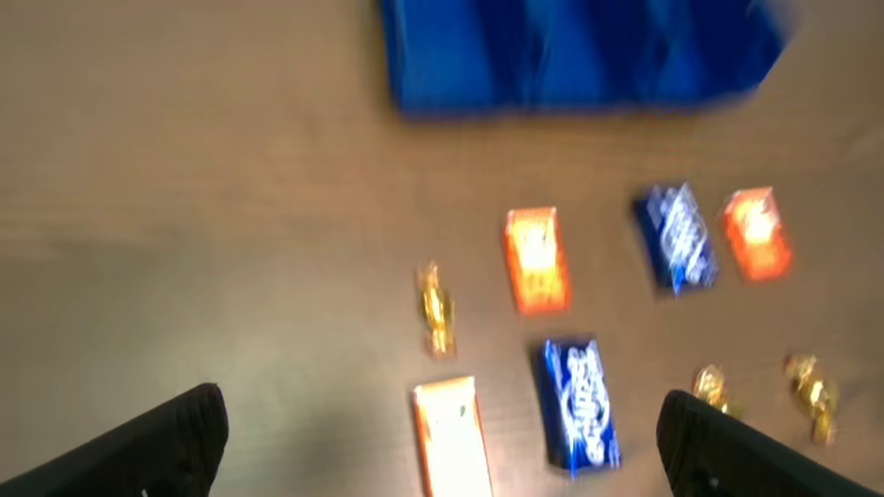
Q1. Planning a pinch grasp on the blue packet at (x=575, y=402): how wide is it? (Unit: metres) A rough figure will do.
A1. 0.04 metres

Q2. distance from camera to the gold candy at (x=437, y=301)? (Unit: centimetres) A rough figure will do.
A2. 30 centimetres

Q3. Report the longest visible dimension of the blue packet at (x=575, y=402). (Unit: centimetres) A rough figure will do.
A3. 8 centimetres

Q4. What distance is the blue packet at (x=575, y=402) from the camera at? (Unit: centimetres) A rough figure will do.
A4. 28 centimetres

